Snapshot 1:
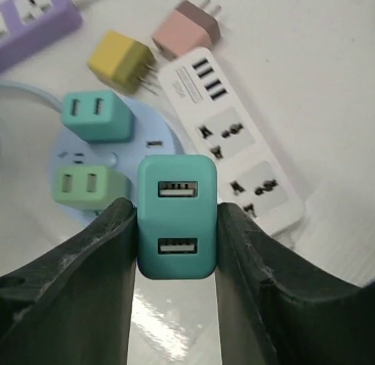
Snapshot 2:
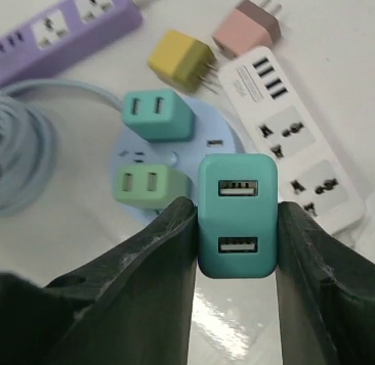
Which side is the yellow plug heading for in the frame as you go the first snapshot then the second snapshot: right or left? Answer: Right
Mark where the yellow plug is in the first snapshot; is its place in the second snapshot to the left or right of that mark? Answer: Right
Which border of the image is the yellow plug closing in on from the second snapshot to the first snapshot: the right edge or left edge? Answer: Left edge
